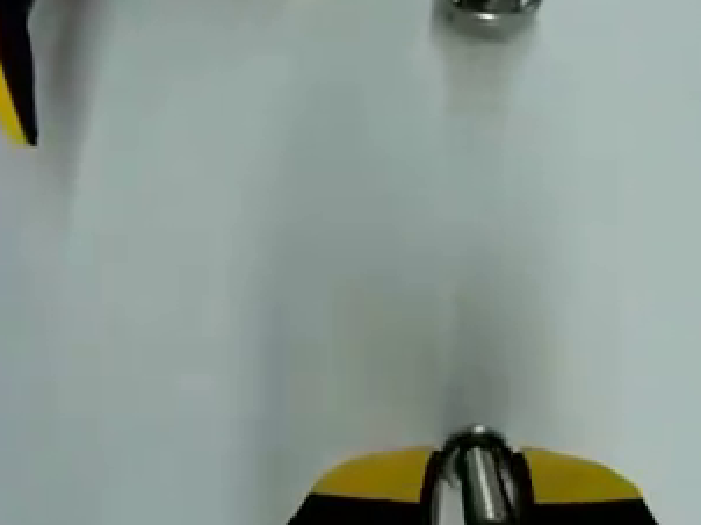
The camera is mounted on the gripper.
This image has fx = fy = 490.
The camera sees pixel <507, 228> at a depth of 0.139 meters.
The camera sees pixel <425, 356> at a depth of 0.140 meters.
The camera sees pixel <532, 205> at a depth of 0.138 meters.
